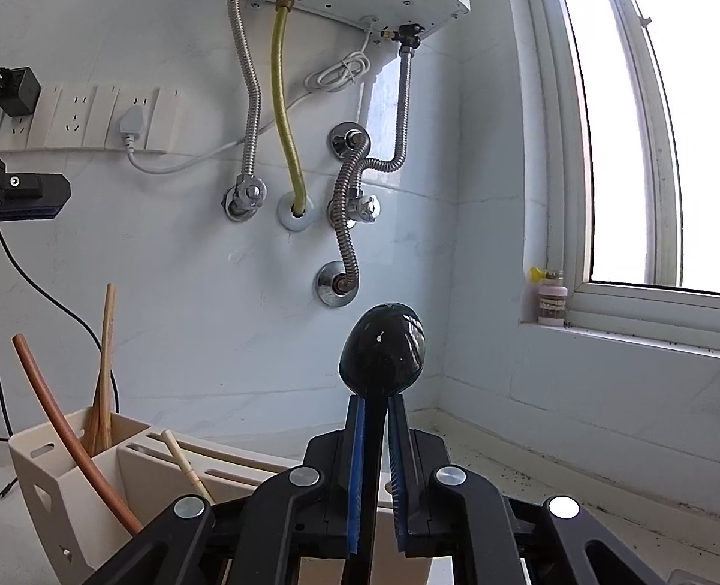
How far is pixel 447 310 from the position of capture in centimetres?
62.5

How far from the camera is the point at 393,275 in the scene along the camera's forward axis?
564mm

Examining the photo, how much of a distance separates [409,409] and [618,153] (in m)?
0.555

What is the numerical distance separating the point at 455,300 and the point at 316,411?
0.295m

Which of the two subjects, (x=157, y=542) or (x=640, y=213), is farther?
(x=640, y=213)

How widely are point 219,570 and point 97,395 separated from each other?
17.8cm

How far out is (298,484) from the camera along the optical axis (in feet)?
0.242

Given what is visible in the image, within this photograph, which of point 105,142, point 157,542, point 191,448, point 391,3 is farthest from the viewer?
point 391,3

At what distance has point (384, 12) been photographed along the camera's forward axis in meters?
0.442

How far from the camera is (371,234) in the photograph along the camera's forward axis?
0.540 meters

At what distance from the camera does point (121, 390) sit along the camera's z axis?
0.378 m

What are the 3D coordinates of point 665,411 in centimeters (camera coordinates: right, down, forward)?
(34.8, 12.9, 29.7)

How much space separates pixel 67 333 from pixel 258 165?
32.3cm

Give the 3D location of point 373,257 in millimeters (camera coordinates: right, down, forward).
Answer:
(20, -52, 544)

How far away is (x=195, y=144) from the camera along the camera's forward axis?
40.2 centimetres

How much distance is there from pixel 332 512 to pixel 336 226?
1.235ft

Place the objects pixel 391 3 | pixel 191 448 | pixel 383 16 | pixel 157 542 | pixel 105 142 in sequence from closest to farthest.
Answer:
1. pixel 157 542
2. pixel 191 448
3. pixel 105 142
4. pixel 391 3
5. pixel 383 16

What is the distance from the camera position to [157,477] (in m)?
0.138

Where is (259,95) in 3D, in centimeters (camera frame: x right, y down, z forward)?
(-12.8, -25.0, 40.6)

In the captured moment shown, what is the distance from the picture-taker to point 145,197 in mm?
381

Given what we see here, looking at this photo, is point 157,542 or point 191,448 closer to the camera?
point 157,542

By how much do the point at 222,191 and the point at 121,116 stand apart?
0.172 metres

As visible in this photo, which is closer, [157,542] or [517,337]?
[157,542]
